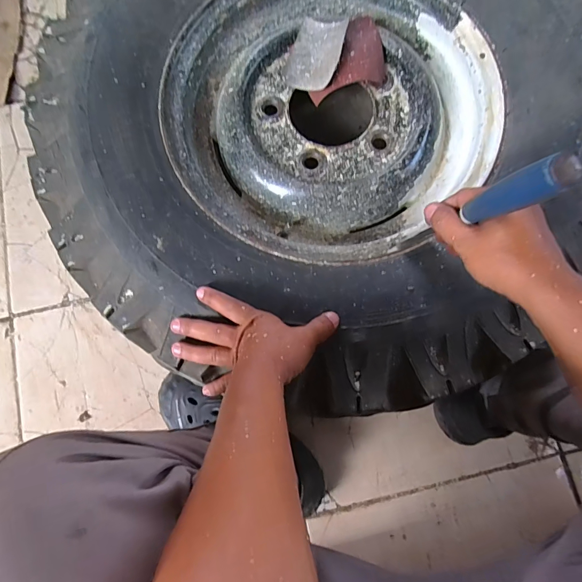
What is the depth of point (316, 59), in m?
0.509
